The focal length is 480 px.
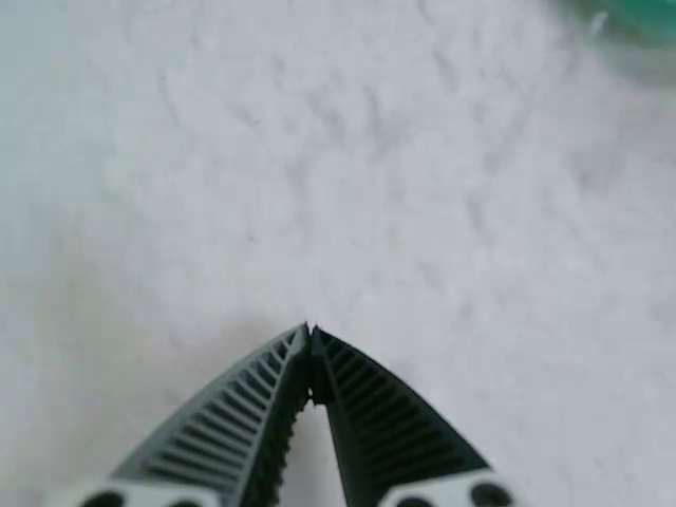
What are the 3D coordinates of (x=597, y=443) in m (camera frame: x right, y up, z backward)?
(0.077, -0.055, -0.142)

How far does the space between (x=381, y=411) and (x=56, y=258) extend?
0.496 ft

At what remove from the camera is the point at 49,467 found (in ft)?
0.58

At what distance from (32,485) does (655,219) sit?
0.24m

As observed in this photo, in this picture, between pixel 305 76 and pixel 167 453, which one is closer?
pixel 167 453

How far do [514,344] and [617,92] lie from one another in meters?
0.09

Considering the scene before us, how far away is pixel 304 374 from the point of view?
0.393 feet

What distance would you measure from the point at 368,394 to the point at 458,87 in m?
0.12

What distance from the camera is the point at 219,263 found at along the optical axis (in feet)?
0.57

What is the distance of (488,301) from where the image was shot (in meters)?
0.15

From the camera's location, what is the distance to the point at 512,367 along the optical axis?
0.15 m

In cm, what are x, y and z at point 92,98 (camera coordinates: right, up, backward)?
(-9.9, 6.3, -19.1)

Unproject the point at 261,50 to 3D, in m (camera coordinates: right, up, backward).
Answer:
(-0.029, 0.078, -0.180)

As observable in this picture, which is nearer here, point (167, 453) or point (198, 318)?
point (167, 453)

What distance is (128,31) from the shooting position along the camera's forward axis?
19.4 cm

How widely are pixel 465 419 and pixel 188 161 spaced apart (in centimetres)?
13.4

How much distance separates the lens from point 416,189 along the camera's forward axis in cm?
16.5

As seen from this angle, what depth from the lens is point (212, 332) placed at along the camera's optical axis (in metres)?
0.17

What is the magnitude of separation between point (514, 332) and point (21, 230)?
0.620ft

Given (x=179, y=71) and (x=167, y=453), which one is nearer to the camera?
(x=167, y=453)

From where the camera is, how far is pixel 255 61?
18.1 centimetres
